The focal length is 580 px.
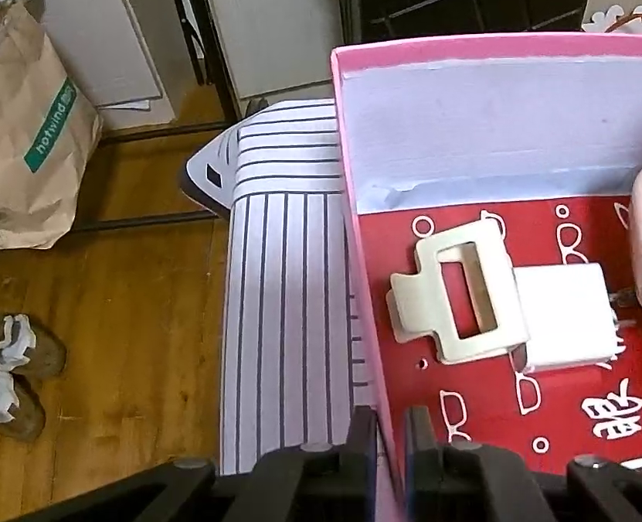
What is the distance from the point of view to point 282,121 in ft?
1.074

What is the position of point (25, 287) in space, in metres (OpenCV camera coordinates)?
(-0.632, 0.049, 1.111)

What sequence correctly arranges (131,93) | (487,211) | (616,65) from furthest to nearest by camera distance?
(131,93), (487,211), (616,65)

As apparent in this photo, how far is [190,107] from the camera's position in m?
1.284

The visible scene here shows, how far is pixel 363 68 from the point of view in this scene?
20.3 cm

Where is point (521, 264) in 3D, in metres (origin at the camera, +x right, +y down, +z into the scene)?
(0.088, 0.001, 0.244)

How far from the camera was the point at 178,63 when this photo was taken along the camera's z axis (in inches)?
48.19

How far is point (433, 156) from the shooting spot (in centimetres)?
24.2

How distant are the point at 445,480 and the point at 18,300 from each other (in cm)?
120.5

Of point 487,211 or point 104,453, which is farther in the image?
point 104,453

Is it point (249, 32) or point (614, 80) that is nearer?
point (614, 80)

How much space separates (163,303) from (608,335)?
93.1cm

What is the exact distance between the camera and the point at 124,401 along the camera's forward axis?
96.3cm

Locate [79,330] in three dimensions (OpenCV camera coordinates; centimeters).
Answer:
(-47.1, 12.9, 104.5)

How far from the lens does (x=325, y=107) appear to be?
33.1 centimetres

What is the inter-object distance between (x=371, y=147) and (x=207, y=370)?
2.633 feet

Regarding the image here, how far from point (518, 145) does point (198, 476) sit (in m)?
0.203

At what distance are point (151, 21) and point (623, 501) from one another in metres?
1.194

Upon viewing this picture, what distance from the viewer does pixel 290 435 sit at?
0.235 m

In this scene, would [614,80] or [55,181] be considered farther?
[55,181]

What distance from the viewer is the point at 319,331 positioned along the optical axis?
25.7 centimetres

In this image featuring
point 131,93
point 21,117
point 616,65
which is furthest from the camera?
point 131,93

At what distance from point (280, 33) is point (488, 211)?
0.815 metres
